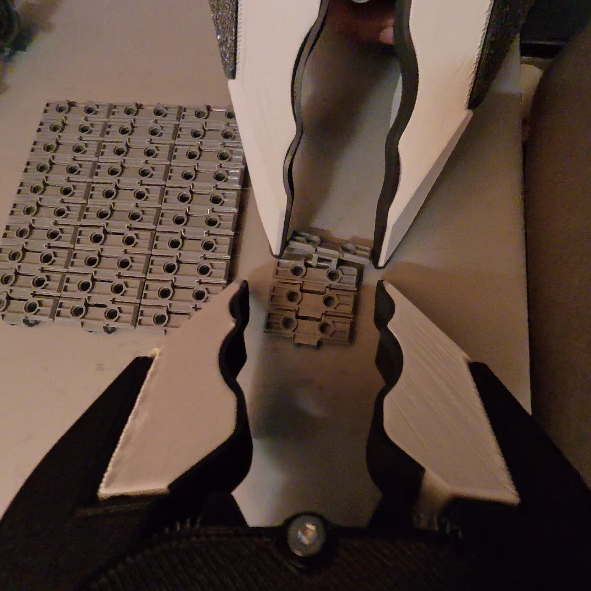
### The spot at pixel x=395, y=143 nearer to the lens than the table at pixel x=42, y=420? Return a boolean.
True

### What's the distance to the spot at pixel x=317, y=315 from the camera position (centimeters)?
15

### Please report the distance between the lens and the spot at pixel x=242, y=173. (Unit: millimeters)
172

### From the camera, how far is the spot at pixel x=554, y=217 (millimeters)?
144

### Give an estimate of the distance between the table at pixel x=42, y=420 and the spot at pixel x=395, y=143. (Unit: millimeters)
186

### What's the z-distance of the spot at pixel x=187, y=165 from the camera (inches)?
7

